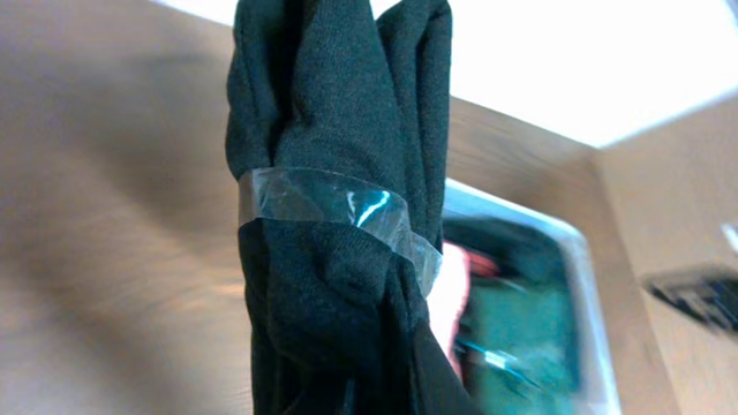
Question: Is the spot at [366, 283] more than 58 millimeters from where the picture was taken?
A. Yes
B. No
Answer: A

Question: Is the spot at [137, 186] more than 800 millimeters from where the picture was taken?
A. No
B. Yes
Answer: A

Question: Is the spot at [188, 264] more than 700 millimeters from where the picture was taken?
A. Yes
B. No
Answer: B

Question: Is the spot at [344, 306] more than 40 millimeters from where the picture was taken?
A. No
B. Yes
Answer: B

Question: Is the spot at [160, 333] more than 270 millimeters from where the picture was taken?
A. No
B. Yes
Answer: B

